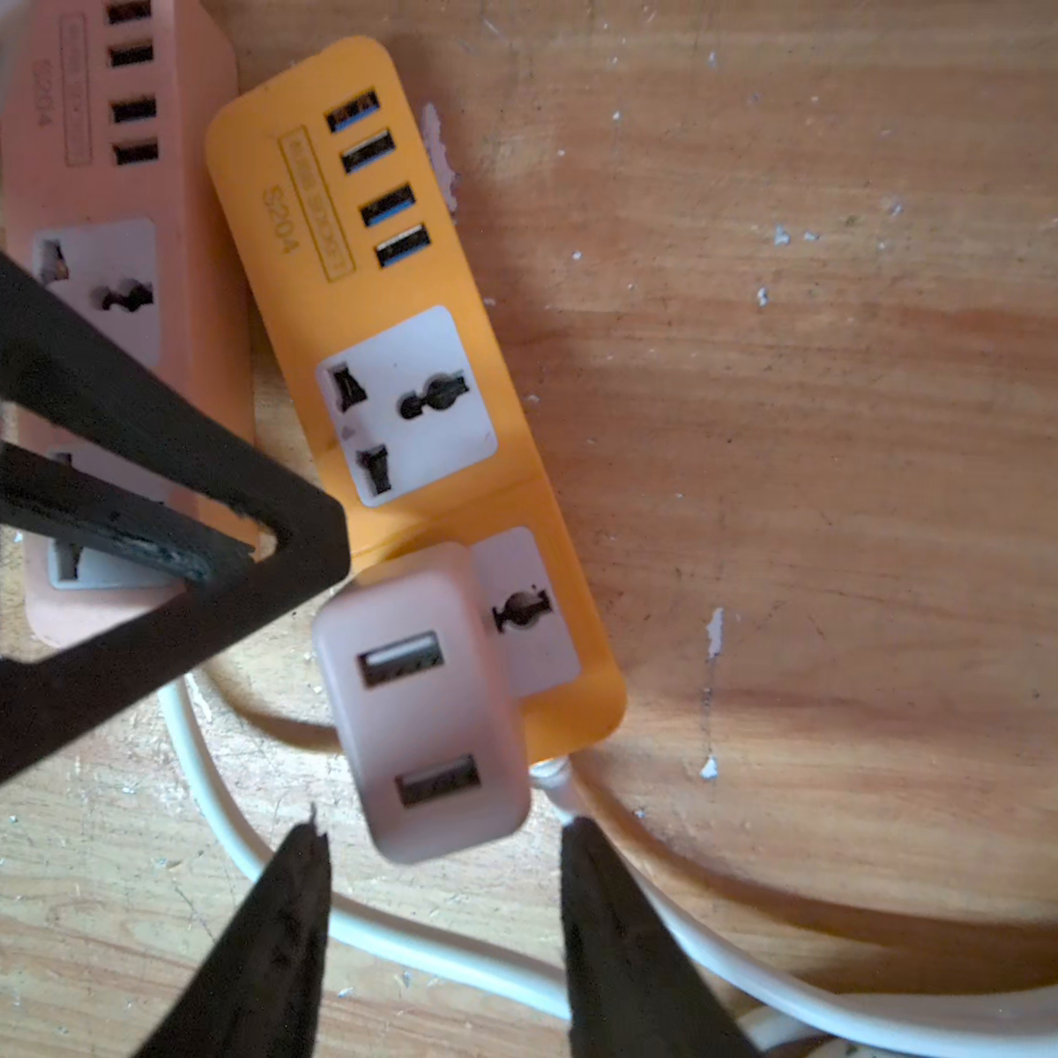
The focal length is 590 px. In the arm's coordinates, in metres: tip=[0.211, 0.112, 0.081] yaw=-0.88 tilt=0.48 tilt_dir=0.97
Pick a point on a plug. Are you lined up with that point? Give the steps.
Plug: at (426, 704)
Spot straight below the gripper: (455, 819)
Gap right in the picture ≈ -0.005 m
Gap up in the picture ≈ 0.019 m
Picture right, in the arm's axes = (cos(yaw), sin(yaw)) = (cos(-0.88), sin(-0.88)) = (0.637, -0.771)
Picture up, in the arm's axes = (-sin(yaw), cos(yaw)) = (0.771, 0.637)
Move = gap right × picture right + gap up × picture up = -0.005 × (0.637, -0.771) + 0.019 × (0.771, 0.637) = (0.011, 0.016) m
New position = tip + move = (0.211, 0.112) + (0.011, 0.016) = (0.222, 0.128) m
Distance to move = √(0.011² + 0.016²) = 0.019 m
Lined up (within 0.02 m)? 0.019 < 0.02, so yes
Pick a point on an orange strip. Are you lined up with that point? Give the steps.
Orange strip: at (282, 301)
Spot straight below the gripper: (455, 819)
Gap right in the picture ≈ -0.045 m
Gap up in the picture ≈ 0.097 m
Picture right, in the arm's axes = (cos(yaw), sin(yaw)) = (cos(-0.88), sin(-0.88)) = (0.637, -0.771)
Picture up, in the arm's axes = (-sin(yaw), cos(yaw)) = (0.771, 0.637)
Move = gap right × picture right + gap up × picture up = -0.045 × (0.637, -0.771) + 0.097 × (0.771, 0.637) = (0.046, 0.096) m
New position = tip + move = (0.211, 0.112) + (0.046, 0.096) = (0.257, 0.208) m
Distance to move = √(0.046² + 0.096²) = 0.106 m
Lined up (within 0.02 m)? 0.106 ≥ 0.02, so no
